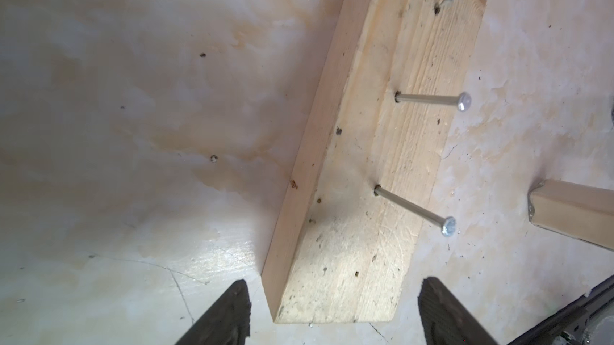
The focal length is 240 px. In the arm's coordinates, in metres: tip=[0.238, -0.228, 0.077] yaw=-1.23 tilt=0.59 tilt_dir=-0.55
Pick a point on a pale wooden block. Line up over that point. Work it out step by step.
Pale wooden block: at (345, 237)
Going straight down, the gripper lands at: (306, 261)
Offset right in the image ≈ 0.022 m
Offset up in the image ≈ 0.008 m
Image right, in the arm's axes = (cos(yaw), sin(yaw)) = (cos(-1.23), sin(-1.23)) = (0.334, -0.942)
Image up, in the arm's axes = (-sin(yaw), cos(yaw)) = (0.942, 0.334)
Move = offset right × image right + offset up × image up = 0.022 × (0.334, -0.942) + 0.008 × (0.942, 0.334) = (0.015, -0.018) m
New position = tip + move = (0.238, -0.228) + (0.015, -0.018) = (0.253, -0.246) m
Distance to move = √(0.015² + (-0.018)²) = 0.023 m
Lined up already (within 0.02 m)? 0.023 ≥ 0.02, so no
